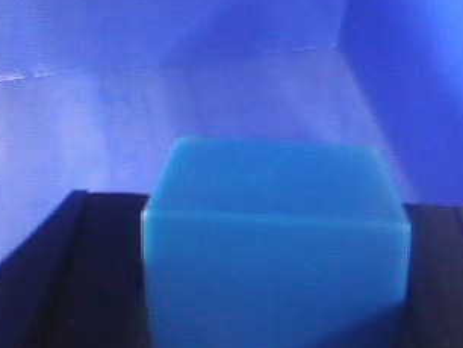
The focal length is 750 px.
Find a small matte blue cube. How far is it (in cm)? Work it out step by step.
Pixel: (276, 239)
Endpoints: (146, 288), (403, 300)
Apparent size = sqrt((403 - 146)**2 + (300 - 288)**2) = 257 px
Physical size ~ 3.2 cm
Depth = focal length * physical size / apparent size = 750 * 3.2 / 257 = 9.3 cm
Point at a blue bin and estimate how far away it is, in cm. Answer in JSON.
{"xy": [14, 15], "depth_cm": 49.8}
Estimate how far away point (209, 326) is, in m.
0.097
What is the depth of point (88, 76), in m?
0.535
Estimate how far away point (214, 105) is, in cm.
52.5
